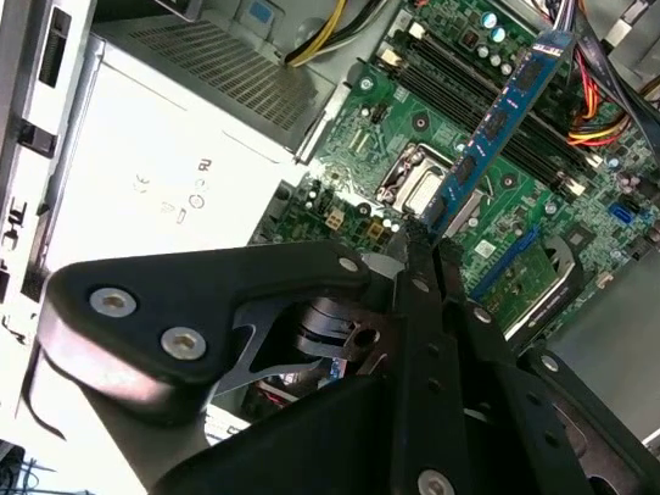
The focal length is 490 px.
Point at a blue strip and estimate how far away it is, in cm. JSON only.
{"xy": [529, 238], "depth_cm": 34.8}
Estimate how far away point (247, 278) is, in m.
0.093
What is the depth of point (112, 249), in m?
0.217
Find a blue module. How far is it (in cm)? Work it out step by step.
Position in the image: (537, 67)
Opposite edges: (428, 224), (563, 31)
Size in the image = sqrt((563 - 428)^2 + (224 - 31)^2) = 236 px
Actual size ≈ 7.1 cm
Depth = focal length * actual size / size in the image = 490 * 7.1 / 236 = 14.7 cm
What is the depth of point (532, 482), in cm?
7.4
